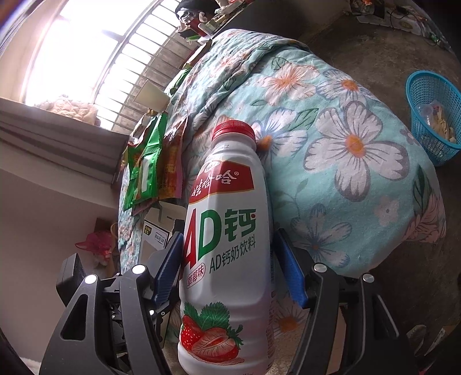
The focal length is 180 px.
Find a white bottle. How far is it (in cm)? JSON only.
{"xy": [227, 245], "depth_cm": 8.7}
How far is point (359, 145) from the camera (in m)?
0.092
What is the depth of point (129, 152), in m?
0.361
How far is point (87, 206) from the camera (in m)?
1.091
